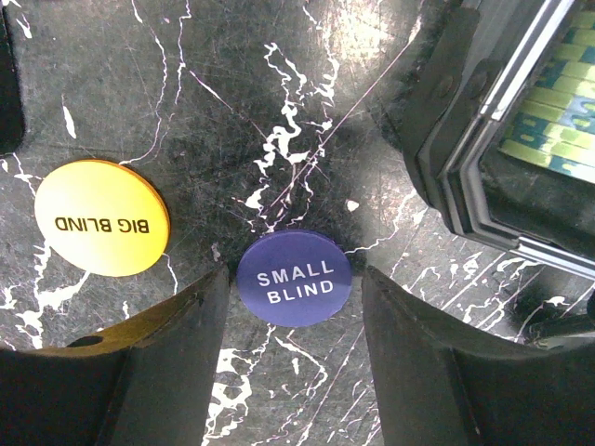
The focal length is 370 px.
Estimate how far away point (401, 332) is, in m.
0.09
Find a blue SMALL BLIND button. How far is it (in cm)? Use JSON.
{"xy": [294, 279], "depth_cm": 14.6}
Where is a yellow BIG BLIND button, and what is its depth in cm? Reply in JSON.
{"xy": [102, 217], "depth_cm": 13.4}
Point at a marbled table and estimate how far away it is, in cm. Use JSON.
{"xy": [279, 111], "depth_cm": 12.2}
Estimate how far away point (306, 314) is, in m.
0.15
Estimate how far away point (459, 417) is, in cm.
6.1
